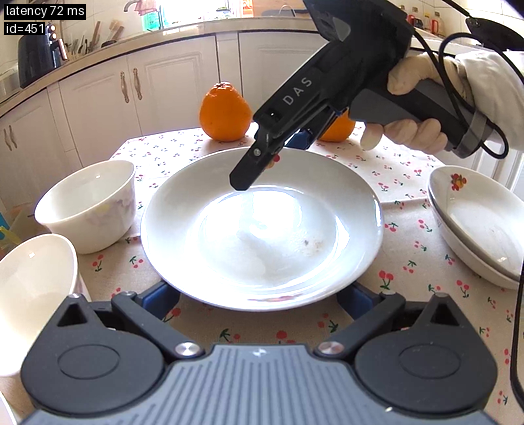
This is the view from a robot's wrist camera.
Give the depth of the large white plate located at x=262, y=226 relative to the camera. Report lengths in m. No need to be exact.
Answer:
0.19
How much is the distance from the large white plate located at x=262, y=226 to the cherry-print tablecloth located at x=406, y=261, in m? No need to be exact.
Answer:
0.12
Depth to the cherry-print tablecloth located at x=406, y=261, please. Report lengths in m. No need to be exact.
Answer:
0.17
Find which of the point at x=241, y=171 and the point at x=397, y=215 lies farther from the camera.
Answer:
point at x=397, y=215
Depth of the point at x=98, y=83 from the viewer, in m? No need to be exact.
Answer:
0.75
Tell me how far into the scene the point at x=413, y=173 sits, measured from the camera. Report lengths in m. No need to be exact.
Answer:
0.29
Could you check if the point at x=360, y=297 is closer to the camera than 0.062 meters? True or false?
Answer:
False
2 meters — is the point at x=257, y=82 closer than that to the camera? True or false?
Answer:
True
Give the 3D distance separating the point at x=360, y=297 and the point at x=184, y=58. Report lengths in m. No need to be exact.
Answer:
1.01
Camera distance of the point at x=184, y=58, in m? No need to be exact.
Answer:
0.78
